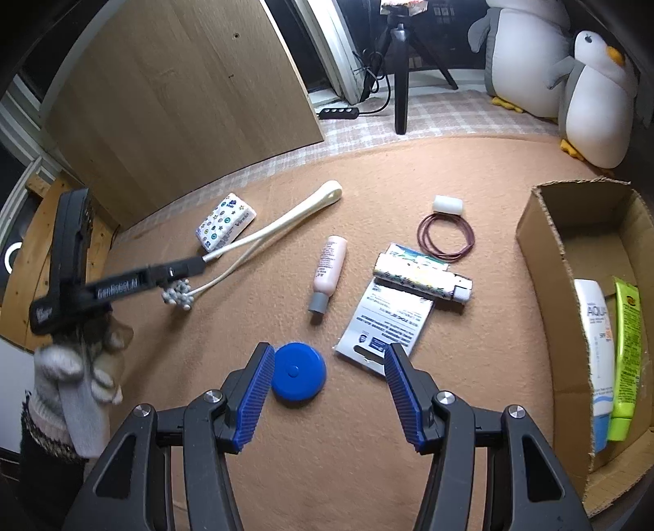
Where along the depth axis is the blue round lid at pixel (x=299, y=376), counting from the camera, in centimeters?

19.6 centimeters

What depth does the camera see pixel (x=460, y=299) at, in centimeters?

17.7 centimeters

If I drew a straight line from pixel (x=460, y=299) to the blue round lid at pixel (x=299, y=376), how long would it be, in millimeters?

143 millimeters

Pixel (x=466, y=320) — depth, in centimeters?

18.1 centimeters

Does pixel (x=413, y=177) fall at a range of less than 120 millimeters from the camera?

no

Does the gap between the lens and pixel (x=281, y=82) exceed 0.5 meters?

no

